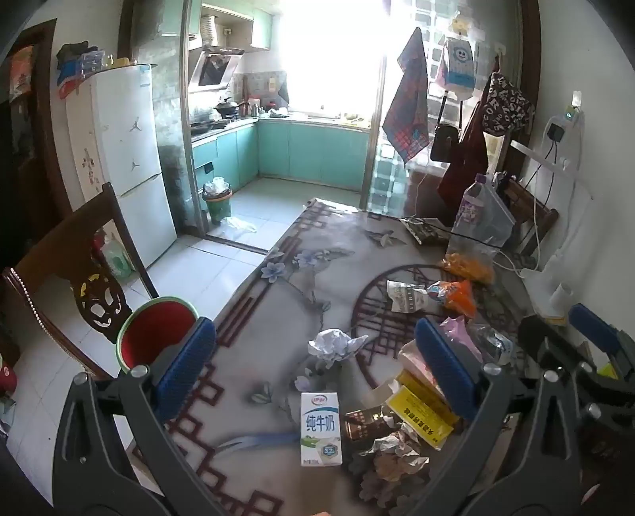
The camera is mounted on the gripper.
the surface at (289, 256) distance from viewpoint - 0.597 metres
the surface at (297, 42) distance from viewpoint - 2.307 metres
the surface at (332, 338) distance from viewpoint - 0.368 metres
